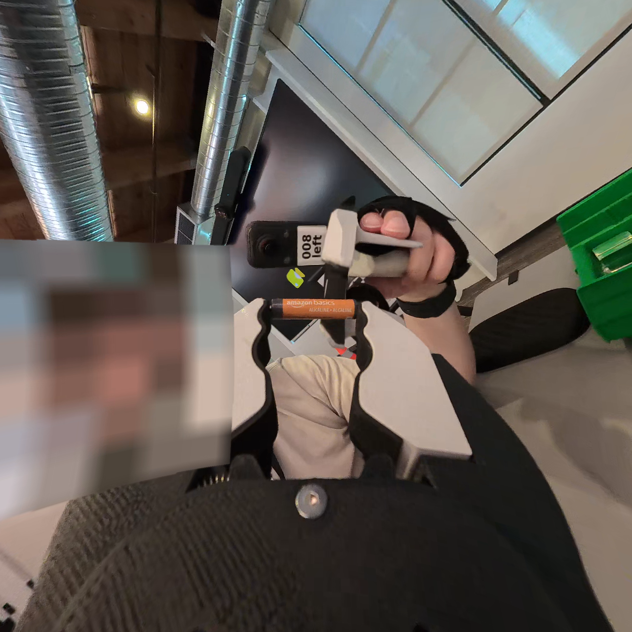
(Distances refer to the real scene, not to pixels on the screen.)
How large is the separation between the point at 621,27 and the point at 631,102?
422mm

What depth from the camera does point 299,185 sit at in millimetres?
1543

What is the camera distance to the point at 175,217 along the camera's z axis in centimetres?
396.3

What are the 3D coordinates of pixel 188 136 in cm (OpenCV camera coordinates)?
(-149.3, -209.3, 309.6)

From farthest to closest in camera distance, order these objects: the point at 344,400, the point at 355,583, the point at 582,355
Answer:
the point at 344,400, the point at 582,355, the point at 355,583

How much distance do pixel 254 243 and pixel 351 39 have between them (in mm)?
3038

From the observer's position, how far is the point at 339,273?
201mm

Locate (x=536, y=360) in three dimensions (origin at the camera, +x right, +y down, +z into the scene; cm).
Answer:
(30.6, 6.2, 36.8)

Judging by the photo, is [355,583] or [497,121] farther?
[497,121]

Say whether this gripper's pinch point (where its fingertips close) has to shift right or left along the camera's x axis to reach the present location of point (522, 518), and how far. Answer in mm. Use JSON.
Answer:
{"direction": "right", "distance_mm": 41}

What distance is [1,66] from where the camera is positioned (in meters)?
1.196

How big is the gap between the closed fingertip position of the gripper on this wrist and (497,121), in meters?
2.835

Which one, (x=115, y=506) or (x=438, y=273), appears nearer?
(x=115, y=506)

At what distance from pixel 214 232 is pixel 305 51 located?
190.6cm

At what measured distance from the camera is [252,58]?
2.085m

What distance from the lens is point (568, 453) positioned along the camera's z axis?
0.257 metres

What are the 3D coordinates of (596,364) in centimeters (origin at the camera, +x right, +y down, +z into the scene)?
(31.5, 5.5, 29.8)

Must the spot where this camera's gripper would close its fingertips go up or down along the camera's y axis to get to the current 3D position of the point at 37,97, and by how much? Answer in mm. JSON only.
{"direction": "up", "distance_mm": 1098}

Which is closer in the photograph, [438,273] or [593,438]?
[438,273]

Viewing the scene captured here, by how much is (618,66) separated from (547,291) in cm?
242.2

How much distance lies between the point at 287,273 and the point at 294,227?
178.6 centimetres

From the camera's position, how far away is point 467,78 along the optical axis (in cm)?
202.7

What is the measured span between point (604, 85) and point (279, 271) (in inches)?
95.27

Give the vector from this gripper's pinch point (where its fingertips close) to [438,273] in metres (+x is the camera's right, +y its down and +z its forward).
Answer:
(0.108, -0.030, 0.084)

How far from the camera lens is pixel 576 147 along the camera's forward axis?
1891 mm

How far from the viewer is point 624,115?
5.604 feet

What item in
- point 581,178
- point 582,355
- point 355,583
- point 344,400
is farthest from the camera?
point 581,178
